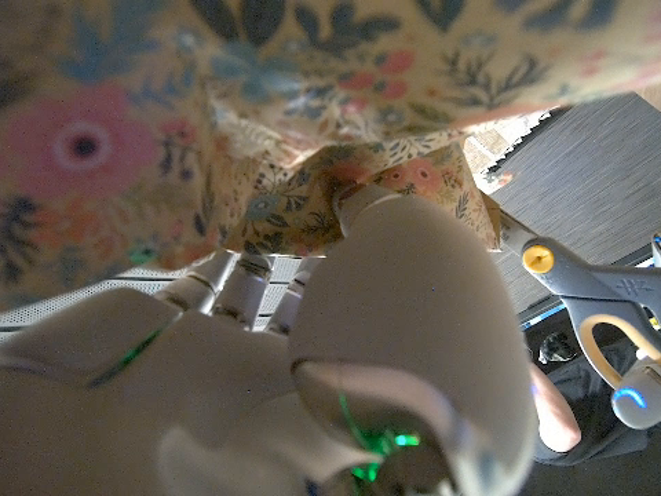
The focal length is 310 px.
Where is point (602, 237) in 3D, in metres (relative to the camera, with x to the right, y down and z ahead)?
(1.384, -0.045, 1.606)

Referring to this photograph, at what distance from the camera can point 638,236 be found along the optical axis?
1524mm

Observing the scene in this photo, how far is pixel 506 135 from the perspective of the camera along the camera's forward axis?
37.06 inches

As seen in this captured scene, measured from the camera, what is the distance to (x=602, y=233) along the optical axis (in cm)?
160.7

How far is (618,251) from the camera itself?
156.3 cm

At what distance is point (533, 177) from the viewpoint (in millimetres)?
1839

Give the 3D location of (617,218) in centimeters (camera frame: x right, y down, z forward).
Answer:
(143.3, -13.4, 158.0)

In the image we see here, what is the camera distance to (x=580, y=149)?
1720mm

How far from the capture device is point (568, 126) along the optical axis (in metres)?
1.78

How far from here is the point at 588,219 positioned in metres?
1.65

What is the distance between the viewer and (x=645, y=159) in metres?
1.54
